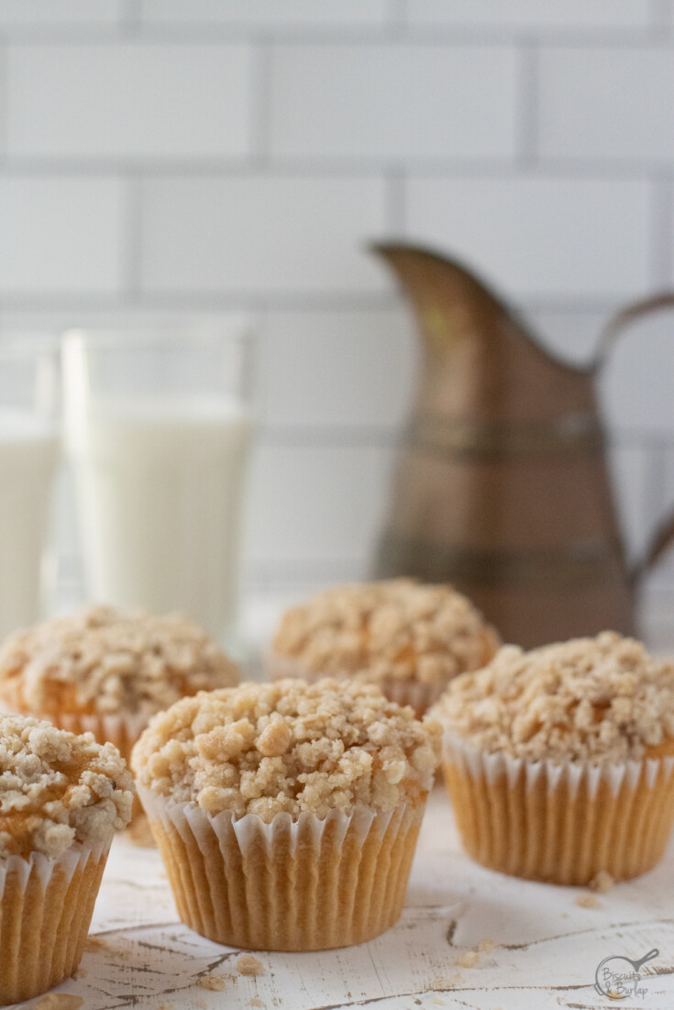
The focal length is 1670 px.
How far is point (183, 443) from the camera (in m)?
0.640
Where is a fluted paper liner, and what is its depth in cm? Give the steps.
Pixel: (288, 872)
Opposite edges: (167, 869), (406, 877)
Size in pixels = sqrt((406 - 167)**2 + (877 - 869)**2) = 239 px
Physical size ~ 6.1 cm
Distance from the camera = focal length * physical size / size in pixels = 1670 * 6.1 / 239 = 42.6 cm
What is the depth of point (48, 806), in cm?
39.2
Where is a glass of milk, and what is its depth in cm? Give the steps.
Pixel: (160, 466)
Opposite edges: (148, 332), (174, 608)
Size in pixels = sqrt((174 - 148)**2 + (608 - 332)**2) = 277 px
Physical size ~ 10.8 cm
Distance from the camera = focal length * physical size / size in pixels = 1670 * 10.8 / 277 = 65.1 cm
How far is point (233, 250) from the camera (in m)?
0.739
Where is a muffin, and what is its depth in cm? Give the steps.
Pixel: (285, 810)
Opposite edges: (143, 804), (422, 813)
Size in pixels = sqrt((422 - 143)**2 + (813 - 804)**2) = 279 px
Physical size ~ 7.1 cm
Distance from the camera = focal length * physical size / size in pixels = 1670 * 7.1 / 279 = 42.5 cm
